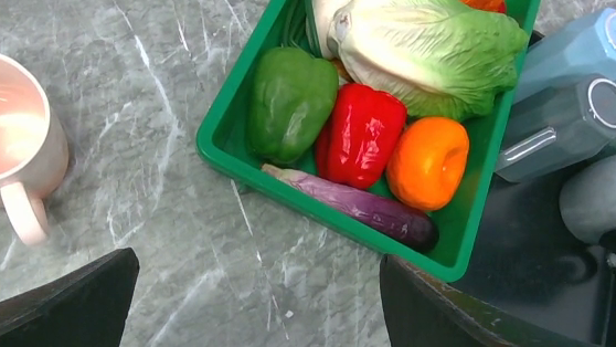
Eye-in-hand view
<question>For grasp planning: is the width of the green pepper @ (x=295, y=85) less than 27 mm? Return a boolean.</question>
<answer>false</answer>
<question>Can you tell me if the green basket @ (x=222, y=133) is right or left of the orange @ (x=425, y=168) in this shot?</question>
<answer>left</answer>
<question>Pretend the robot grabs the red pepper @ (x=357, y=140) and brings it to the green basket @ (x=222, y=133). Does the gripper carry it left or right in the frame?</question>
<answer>left</answer>
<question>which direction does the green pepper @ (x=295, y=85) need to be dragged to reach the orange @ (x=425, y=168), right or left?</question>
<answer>right</answer>
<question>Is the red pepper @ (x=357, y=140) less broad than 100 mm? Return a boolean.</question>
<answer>true</answer>
